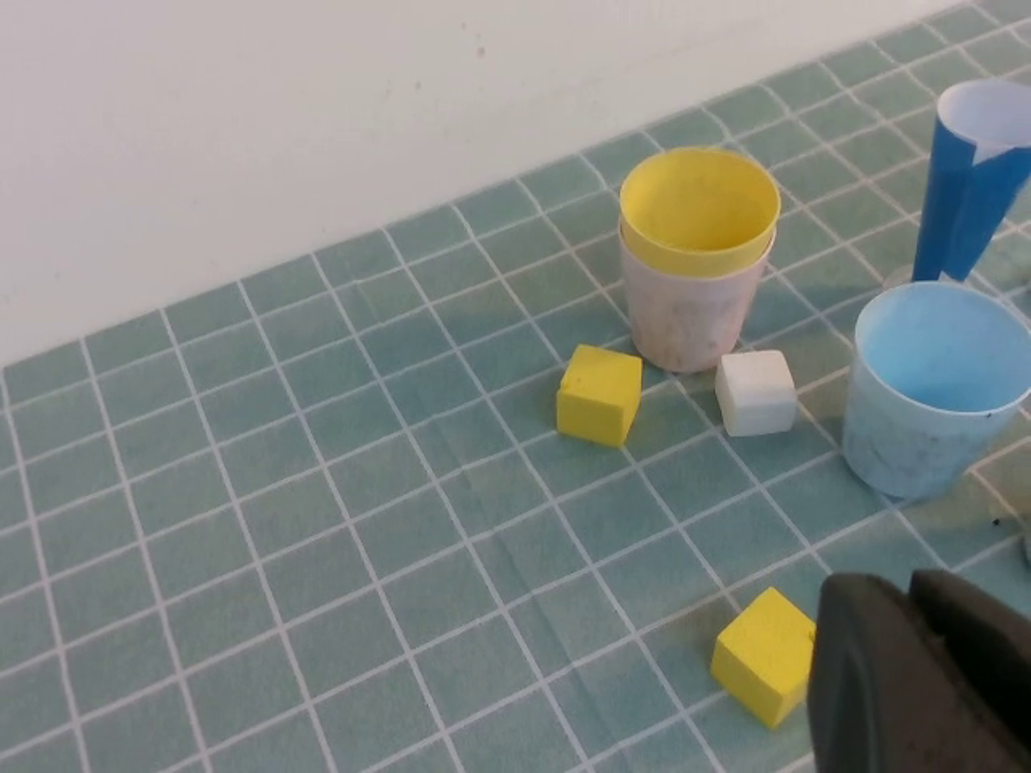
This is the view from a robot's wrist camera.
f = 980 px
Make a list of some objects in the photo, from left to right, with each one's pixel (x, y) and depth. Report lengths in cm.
- yellow cube: [598, 393]; 49.7 cm
- pale pink cup: [679, 324]; 50.9 cm
- yellow cup: [708, 213]; 52.2 cm
- white cube: [756, 392]; 49.8 cm
- yellow cube: [762, 657]; 40.3 cm
- light blue cup: [938, 371]; 48.1 cm
- blue cup: [980, 160]; 46.9 cm

